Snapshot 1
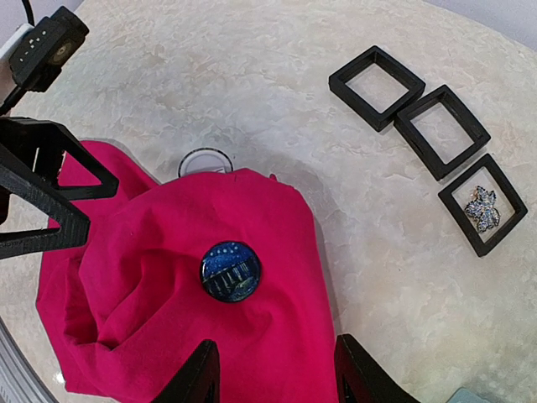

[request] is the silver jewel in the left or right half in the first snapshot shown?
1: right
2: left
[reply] 1
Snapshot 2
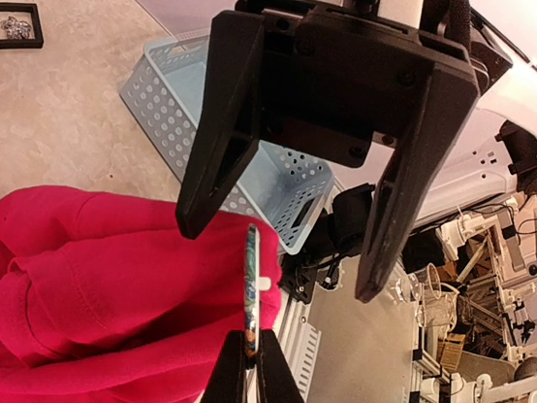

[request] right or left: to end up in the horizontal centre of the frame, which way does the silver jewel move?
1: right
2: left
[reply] 1
